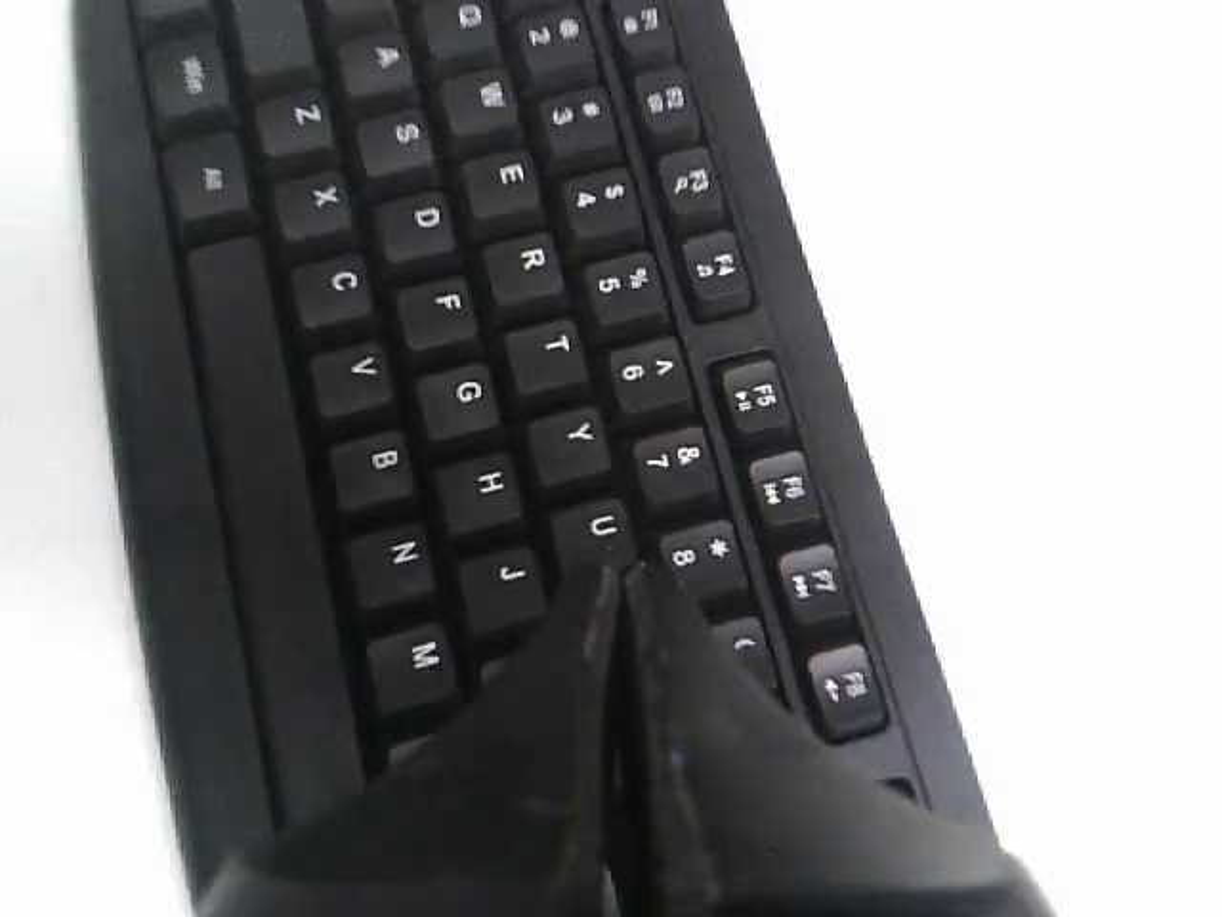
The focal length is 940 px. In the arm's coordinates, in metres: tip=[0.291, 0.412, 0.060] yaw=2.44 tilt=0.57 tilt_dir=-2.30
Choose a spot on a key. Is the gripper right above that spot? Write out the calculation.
Key: at (205, 170)
Where the gripper would land: (603, 668)
Error right in the image ~ -0.084 m
Error up in the image ~ 0.098 m
Image right, in the arm's axes = (cos(yaw), sin(yaw)) = (cos(2.44), sin(2.44)) = (-0.764, 0.645)
Image up, in the arm's axes = (-sin(yaw), cos(yaw)) = (-0.645, -0.764)
Move = error right * image right + error up * image up = -0.084 * (-0.764, 0.645) + 0.098 * (-0.645, -0.764) = (0.001, -0.129) m
New position = tip + move = (0.291, 0.412) + (0.001, -0.129) = (0.292, 0.283) m
Distance to move = sqrt(0.001**2 + (-0.129)**2) = 0.129 m
Lined up (within 0.02 m)? 0.129 >= 0.02, so no
